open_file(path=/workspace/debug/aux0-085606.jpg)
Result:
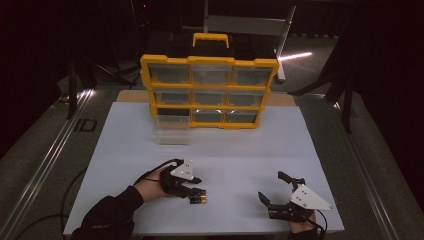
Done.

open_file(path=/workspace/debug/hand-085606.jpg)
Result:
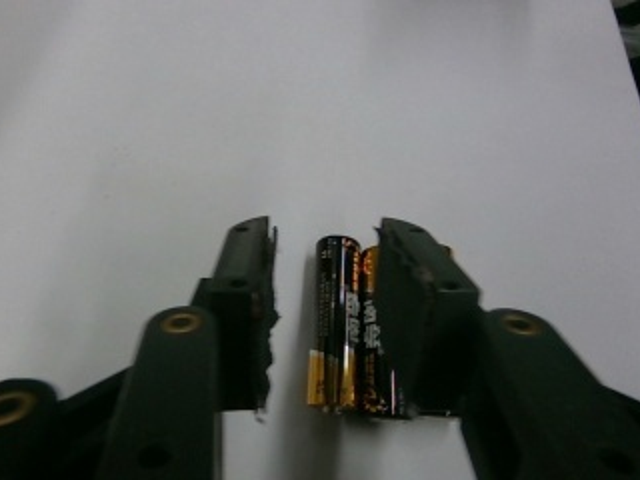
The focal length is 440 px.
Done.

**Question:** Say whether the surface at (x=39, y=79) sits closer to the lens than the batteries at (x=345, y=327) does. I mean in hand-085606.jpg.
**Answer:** Nope.

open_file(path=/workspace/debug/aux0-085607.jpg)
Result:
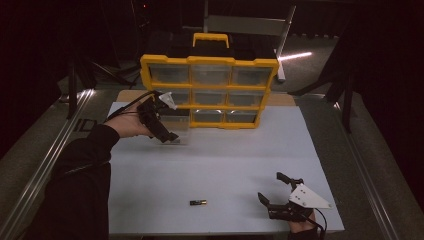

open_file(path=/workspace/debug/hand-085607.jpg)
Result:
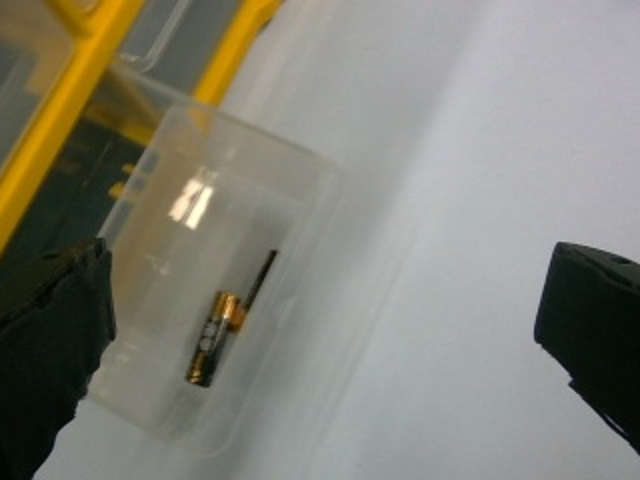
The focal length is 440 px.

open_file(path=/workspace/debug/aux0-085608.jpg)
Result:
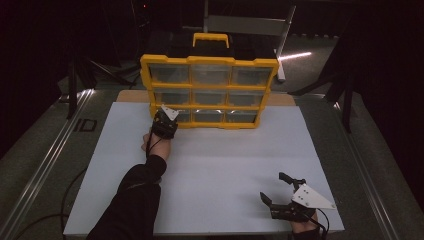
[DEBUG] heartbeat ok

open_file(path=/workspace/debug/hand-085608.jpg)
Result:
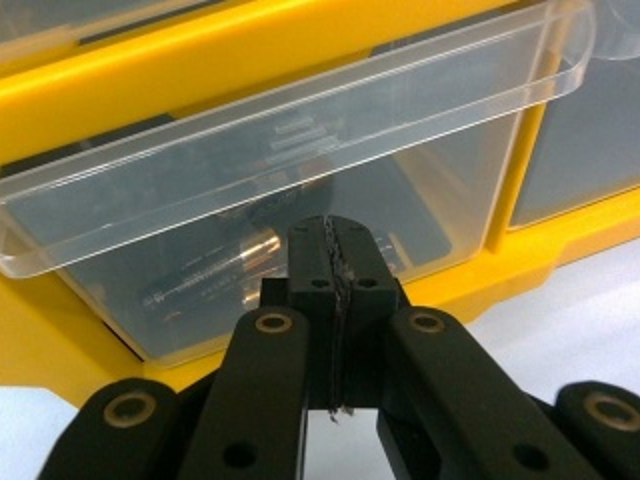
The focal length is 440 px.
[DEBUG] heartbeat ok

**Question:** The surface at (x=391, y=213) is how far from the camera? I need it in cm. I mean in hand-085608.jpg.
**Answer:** 11.3cm.

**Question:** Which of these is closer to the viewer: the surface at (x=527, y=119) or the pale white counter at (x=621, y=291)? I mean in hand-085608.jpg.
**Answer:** The surface at (x=527, y=119).

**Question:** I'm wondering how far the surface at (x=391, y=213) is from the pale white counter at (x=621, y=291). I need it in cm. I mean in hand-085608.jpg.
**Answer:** 10.2cm.

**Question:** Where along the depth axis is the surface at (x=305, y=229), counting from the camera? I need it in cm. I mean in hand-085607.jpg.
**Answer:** 16.0cm.

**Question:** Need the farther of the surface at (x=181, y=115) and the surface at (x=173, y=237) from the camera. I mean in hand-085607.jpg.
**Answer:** The surface at (x=173, y=237).

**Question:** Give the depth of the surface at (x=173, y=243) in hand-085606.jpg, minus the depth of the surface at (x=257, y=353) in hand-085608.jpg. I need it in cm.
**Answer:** 7.7cm.

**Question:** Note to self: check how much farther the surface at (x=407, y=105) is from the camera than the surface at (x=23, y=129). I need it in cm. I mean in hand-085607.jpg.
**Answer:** 13.1cm.

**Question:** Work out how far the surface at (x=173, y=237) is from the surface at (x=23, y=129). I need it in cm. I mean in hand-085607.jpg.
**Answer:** 12.2cm.

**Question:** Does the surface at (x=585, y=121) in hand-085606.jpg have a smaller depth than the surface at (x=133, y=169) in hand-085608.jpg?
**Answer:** Nope.

